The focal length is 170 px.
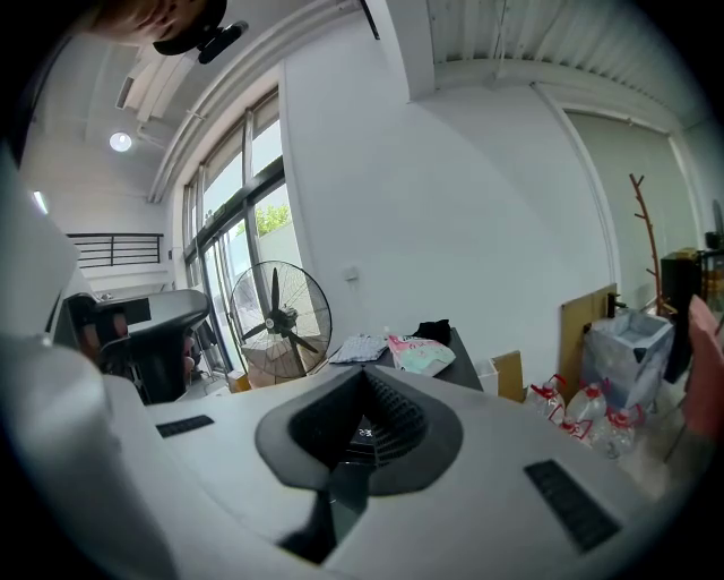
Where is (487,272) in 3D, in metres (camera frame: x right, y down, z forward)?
(0.827, -0.088, 1.002)

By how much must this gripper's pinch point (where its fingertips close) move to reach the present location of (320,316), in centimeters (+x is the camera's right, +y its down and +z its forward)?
(-35.9, 21.1, 130.5)

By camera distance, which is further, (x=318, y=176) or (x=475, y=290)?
(x=318, y=176)

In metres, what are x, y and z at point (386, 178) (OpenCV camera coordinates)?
(0.165, -0.787, 1.130)

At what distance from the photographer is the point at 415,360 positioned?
0.478 meters

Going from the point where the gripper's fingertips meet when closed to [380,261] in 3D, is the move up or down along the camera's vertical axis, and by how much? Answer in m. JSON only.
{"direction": "up", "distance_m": 0.230}

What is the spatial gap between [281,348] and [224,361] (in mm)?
2442

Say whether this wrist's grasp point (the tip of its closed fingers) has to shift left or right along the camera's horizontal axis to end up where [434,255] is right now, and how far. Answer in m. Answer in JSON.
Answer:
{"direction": "right", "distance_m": 0.489}

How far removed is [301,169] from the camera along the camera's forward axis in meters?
1.349

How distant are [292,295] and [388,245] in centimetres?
87.3

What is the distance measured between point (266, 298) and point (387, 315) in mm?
1647

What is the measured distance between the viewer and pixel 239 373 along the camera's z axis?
1.450 metres

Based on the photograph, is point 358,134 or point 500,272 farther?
point 358,134

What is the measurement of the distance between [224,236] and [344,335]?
9.069ft

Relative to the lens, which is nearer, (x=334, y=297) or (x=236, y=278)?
(x=334, y=297)

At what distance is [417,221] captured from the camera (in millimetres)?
1106

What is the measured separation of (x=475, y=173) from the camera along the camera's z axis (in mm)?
933

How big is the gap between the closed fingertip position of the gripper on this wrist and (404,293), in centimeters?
113.0

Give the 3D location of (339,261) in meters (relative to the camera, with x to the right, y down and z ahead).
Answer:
(-0.187, -0.192, 1.323)

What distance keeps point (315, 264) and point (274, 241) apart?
3.311ft

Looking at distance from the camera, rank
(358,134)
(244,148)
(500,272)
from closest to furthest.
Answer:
1. (500,272)
2. (358,134)
3. (244,148)

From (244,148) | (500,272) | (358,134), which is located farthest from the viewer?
(244,148)

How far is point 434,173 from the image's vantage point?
1.021 m

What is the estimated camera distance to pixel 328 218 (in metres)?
1.312

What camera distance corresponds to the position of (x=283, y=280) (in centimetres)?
125.3

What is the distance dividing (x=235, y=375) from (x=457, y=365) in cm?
197.1

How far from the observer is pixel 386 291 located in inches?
48.65
